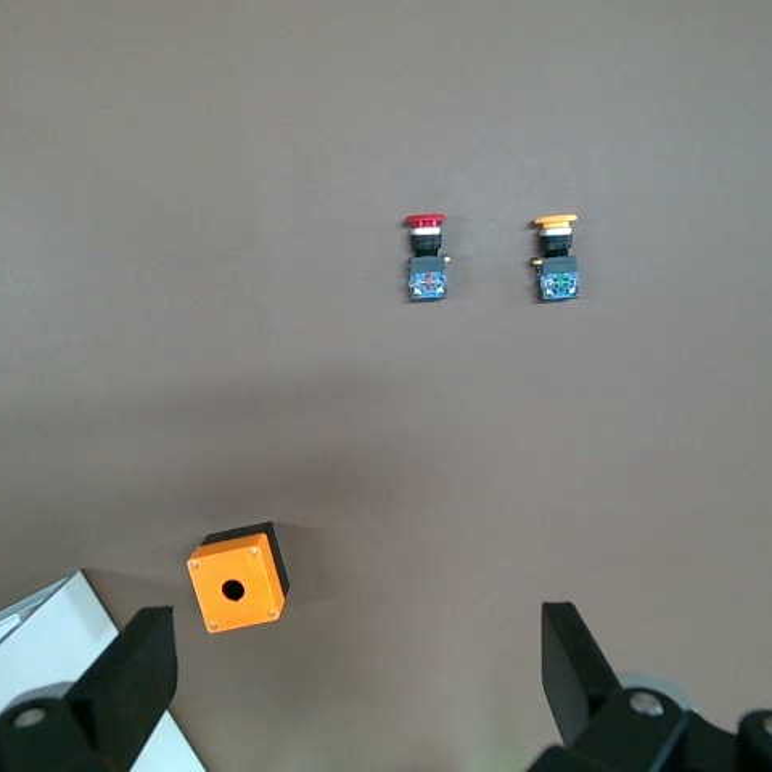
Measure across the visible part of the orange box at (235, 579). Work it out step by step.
Physical size ≈ 8.6 cm
Edges: (194, 590), (283, 567)
Size in pixels = √((283 − 194)² + (590 − 567)²) = 92 px
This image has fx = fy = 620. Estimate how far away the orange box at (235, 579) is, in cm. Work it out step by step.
Distance from the camera = focal length × physical size ÷ size in pixels = 620 × 8.6 ÷ 92 = 58.0 cm
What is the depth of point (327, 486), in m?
0.637
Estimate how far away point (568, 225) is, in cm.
56.5
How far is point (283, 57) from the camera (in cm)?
57.0
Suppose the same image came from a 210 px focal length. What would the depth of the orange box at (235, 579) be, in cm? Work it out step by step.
Distance from the camera = focal length × physical size ÷ size in pixels = 210 × 8.6 ÷ 92 = 19.6 cm
